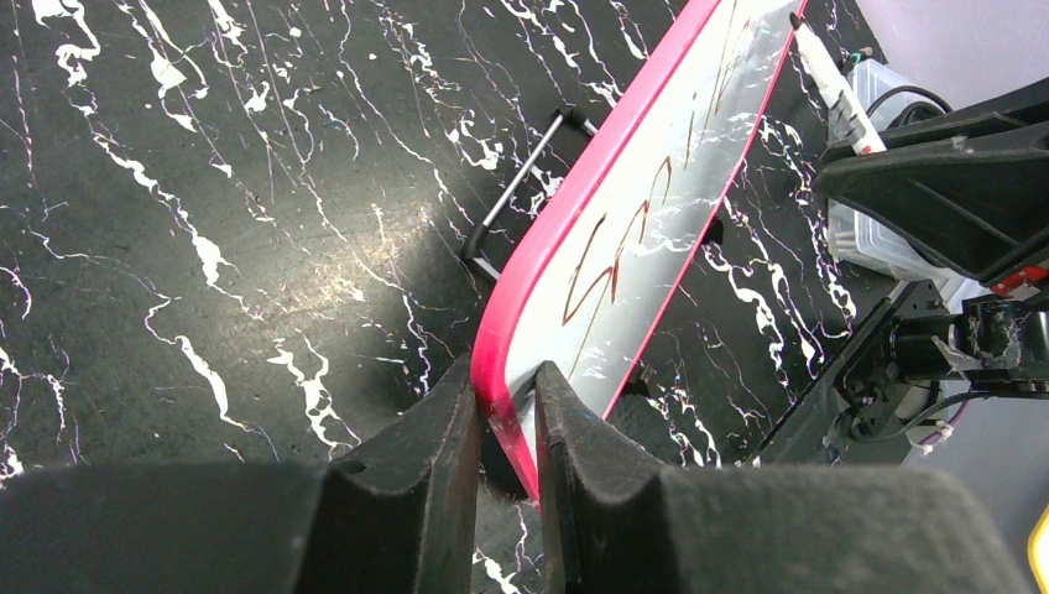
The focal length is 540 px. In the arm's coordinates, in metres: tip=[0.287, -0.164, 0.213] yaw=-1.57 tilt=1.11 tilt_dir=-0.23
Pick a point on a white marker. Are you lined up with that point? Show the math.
White marker: at (850, 118)
Where the gripper would land if lowered vertically: (375, 383)
Gap right in the image ≈ 0.158 m
Gap up in the image ≈ 0.110 m
Image right, in the arm's axes = (cos(yaw), sin(yaw)) = (cos(-1.57), sin(-1.57)) = (0.001, -1.000)
Image up, in the arm's axes = (-sin(yaw), cos(yaw)) = (1.000, 0.001)
Move = gap right × image right + gap up × image up = 0.158 × (0.001, -1.000) + 0.110 × (1.000, 0.001) = (0.110, -0.158) m
Goal = tip + move = (0.287, -0.164) + (0.110, -0.158) = (0.397, -0.322) m
Length of the move = √(0.110² + (-0.158)²) = 0.193 m
Lined up (within 0.02 m)? 0.193 ≥ 0.02, so no
